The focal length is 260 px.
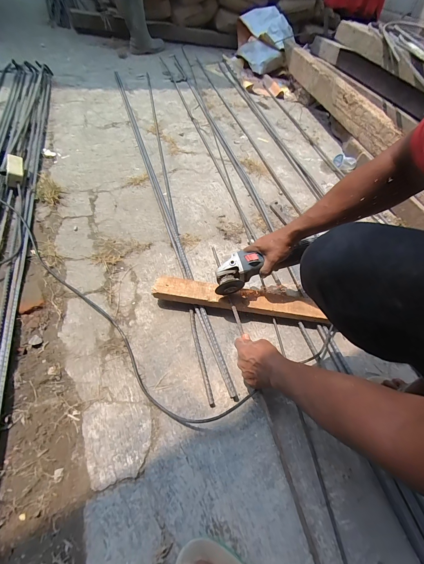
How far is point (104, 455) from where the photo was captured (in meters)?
0.477

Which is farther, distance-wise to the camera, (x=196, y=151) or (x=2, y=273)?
(x=196, y=151)

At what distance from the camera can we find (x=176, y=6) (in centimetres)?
191.0

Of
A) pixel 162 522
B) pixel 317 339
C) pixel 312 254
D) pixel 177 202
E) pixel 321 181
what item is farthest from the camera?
pixel 321 181

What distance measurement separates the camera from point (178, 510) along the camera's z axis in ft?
1.442

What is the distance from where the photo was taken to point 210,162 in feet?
3.606

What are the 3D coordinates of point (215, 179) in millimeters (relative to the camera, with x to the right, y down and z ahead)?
(14, -417, 1043)

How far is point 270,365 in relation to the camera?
0.469 meters

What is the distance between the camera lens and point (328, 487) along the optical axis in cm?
48.6

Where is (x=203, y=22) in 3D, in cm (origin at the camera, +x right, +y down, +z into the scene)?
(-6.8, -209.3, 205.9)

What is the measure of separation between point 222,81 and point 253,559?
2.081 metres

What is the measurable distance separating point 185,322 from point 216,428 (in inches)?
9.71

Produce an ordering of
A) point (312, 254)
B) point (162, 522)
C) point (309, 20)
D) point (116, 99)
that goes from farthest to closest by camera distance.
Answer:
point (309, 20), point (116, 99), point (162, 522), point (312, 254)

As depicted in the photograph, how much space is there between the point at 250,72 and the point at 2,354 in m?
2.040

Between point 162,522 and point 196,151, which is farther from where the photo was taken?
point 196,151

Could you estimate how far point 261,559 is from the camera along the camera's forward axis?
416 mm

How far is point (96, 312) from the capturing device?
25.30 inches

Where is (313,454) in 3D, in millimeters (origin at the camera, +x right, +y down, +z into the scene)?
(204, 346, 513)

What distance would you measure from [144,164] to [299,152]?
29.07 inches

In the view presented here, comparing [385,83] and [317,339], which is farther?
[385,83]

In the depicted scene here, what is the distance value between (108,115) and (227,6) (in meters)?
1.275

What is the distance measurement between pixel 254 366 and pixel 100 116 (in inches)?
57.71

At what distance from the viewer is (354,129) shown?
3.858 feet
